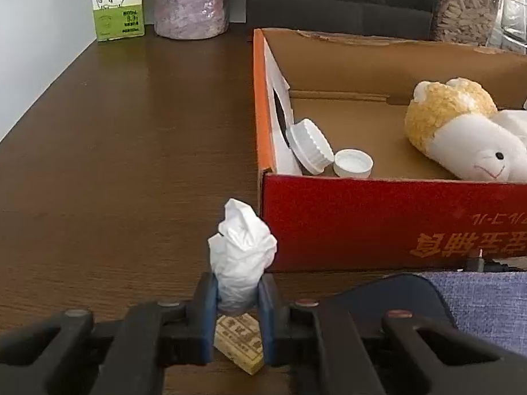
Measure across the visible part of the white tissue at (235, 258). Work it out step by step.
Real span ≈ 2.0 cm
Opposite edges: (209, 248), (263, 269)
Span in the image = √((263 - 209)² + (269 - 248)²) = 58 px
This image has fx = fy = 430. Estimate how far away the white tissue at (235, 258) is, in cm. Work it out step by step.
Distance = focal length × real span / span in the image = 430 × 2.0 / 58 = 14.8 cm
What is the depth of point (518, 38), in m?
0.494
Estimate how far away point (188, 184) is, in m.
0.315
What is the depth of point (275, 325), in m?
0.100
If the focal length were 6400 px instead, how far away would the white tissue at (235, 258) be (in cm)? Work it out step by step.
Distance = focal length × real span / span in the image = 6400 × 2.0 / 58 = 220.7 cm
